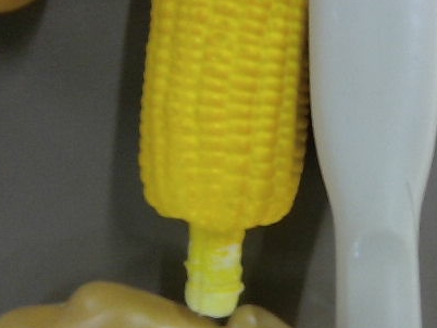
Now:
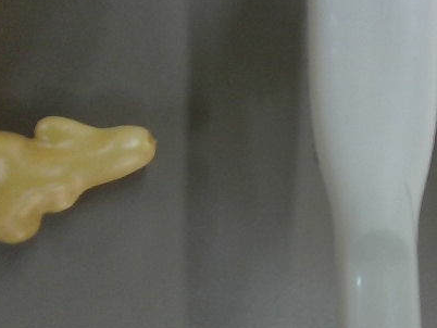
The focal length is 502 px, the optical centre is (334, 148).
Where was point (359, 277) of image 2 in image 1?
moved
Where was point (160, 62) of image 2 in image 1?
hidden
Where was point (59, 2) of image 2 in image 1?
hidden
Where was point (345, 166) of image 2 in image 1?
moved
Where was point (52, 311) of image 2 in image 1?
out of view
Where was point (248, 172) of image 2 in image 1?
out of view
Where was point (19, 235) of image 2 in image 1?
out of view
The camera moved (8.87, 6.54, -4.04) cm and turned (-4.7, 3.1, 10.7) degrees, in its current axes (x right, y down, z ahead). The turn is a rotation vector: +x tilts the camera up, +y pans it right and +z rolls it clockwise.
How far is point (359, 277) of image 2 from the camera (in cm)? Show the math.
In image 1: it moved, so can't triangulate
Depth ≈ 12.4 cm
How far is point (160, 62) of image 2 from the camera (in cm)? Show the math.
In image 1: hidden, so can't triangulate
Depth ≈ 24.3 cm
